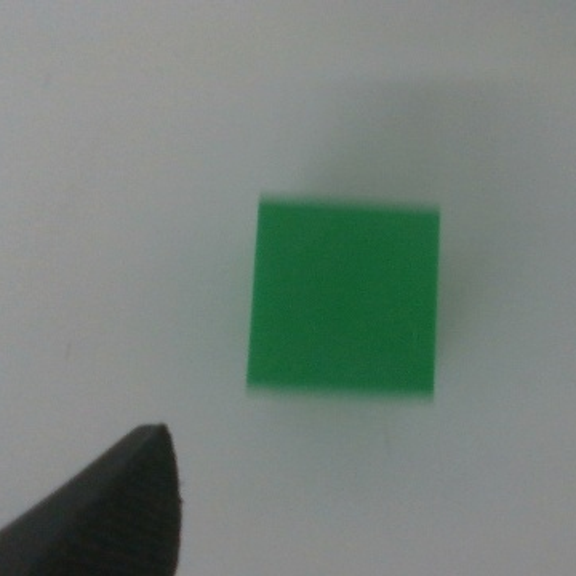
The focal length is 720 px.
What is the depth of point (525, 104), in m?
0.257
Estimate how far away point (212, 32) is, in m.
0.252
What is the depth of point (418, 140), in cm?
25.3
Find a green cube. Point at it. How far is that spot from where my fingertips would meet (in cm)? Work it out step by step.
Where the fingertips would meet: pixel (406, 477), depth ≈ 11.9 cm
Green cube: pixel (344, 255), depth ≈ 19.4 cm
Forward = object depth - fingertip depth = 19.4 - 11.9 = 7.5 cm
Right of the fingertips ≈ -1.4 cm
Down from the fingertips ≈ -4.0 cm
Total distance = √(forward² + right² + down²) = √(7.5² + (-1.4)² + (-4.0)²) = 8.6 cm
